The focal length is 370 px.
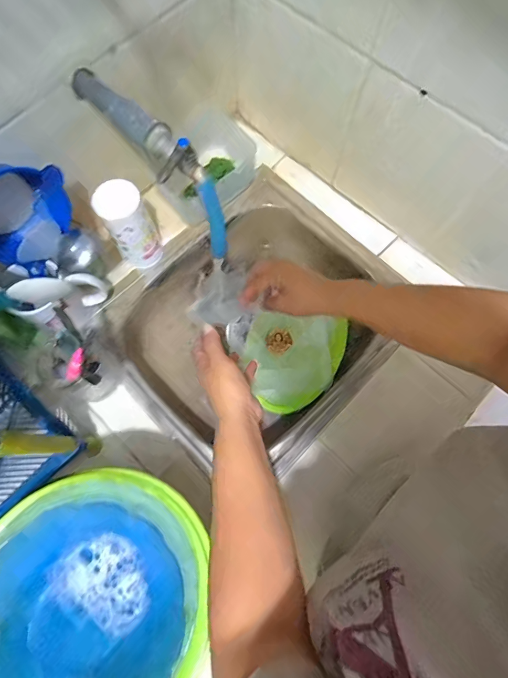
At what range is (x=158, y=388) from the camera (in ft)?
1.93

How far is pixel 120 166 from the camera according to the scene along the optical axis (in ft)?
1.78

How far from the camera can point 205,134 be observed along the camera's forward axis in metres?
0.66

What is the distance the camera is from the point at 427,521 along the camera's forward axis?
0.28 metres

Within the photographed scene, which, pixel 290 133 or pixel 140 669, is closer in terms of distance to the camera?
pixel 140 669

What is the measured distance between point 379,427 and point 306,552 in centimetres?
20.1

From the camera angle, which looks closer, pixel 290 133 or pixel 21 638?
pixel 21 638

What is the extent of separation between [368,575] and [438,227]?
1.604 ft

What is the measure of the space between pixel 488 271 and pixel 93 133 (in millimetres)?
607

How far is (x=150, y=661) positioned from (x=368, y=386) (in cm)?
41.2

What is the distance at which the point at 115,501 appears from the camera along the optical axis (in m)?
0.35

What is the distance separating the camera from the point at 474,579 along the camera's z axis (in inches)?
8.58

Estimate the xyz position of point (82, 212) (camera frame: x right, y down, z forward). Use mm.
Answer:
(-251, -186, 538)

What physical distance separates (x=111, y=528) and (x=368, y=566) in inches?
9.07

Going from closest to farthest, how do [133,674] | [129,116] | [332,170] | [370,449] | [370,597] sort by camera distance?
1. [370,597]
2. [133,674]
3. [129,116]
4. [370,449]
5. [332,170]

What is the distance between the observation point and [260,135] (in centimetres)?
68.7

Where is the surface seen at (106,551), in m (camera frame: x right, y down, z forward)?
(-0.139, 0.199, 0.344)

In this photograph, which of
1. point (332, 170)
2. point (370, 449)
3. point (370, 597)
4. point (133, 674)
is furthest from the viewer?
point (332, 170)

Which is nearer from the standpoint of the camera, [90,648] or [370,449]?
[90,648]

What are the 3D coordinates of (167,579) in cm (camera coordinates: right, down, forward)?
(-7.9, 22.2, 33.8)

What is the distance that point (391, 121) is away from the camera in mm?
484

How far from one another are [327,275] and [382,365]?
0.22 m

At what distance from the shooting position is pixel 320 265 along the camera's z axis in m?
0.70
